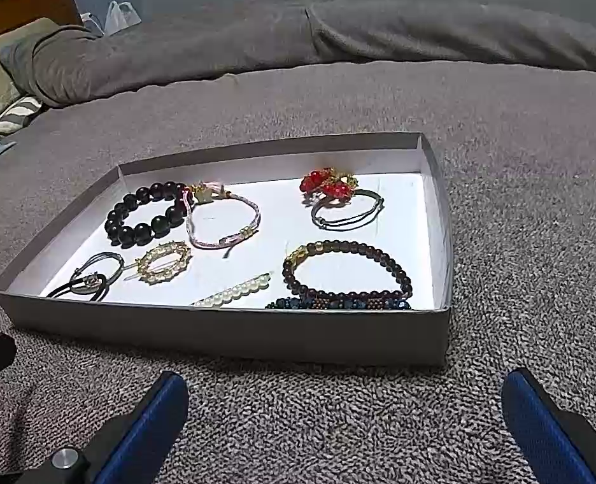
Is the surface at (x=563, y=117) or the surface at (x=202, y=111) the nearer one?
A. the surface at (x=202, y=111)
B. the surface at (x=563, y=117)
B. the surface at (x=563, y=117)
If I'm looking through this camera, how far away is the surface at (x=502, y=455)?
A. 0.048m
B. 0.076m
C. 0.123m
C. 0.123m
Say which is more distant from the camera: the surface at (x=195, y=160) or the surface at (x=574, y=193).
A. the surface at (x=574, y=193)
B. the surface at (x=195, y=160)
B. the surface at (x=195, y=160)
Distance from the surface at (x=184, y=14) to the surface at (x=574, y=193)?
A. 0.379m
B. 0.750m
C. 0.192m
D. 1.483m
D. 1.483m
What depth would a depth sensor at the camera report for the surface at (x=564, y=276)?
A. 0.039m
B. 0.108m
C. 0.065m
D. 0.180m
D. 0.180m
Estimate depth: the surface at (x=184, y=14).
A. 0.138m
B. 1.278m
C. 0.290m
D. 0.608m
B. 1.278m
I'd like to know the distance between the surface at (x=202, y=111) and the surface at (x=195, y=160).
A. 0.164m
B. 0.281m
B. 0.281m
